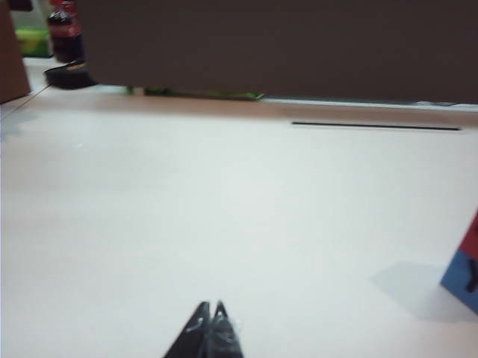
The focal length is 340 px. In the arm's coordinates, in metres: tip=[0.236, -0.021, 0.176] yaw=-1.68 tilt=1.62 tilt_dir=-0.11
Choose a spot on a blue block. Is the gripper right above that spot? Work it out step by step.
Blue block: at (464, 280)
Spot straight below the gripper: below the picture
Gap right in the picture ~ 0.213 m
Gap up in the picture ~ 0.167 m
Picture right, in the arm's axes = (cos(yaw), sin(yaw)) = (cos(-1.68), sin(-1.68)) = (-0.109, -0.994)
Picture up, in the arm's axes = (-sin(yaw), cos(yaw)) = (0.994, -0.109)
Move = gap right * picture right + gap up * picture up = 0.213 * (-0.109, -0.994) + 0.167 * (0.994, -0.109) = (0.143, -0.230) m
Goal = tip + move = (0.236, -0.021) + (0.143, -0.230) = (0.379, -0.251) m
Length of the move = sqrt(0.143**2 + (-0.230)**2) = 0.271 m
Lined up (within 0.02 m)? 0.271 >= 0.02, so no
